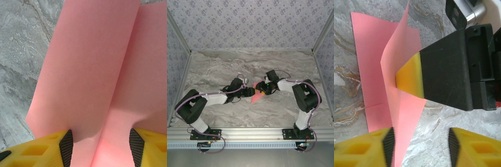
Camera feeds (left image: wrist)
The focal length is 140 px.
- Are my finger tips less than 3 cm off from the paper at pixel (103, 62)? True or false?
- false
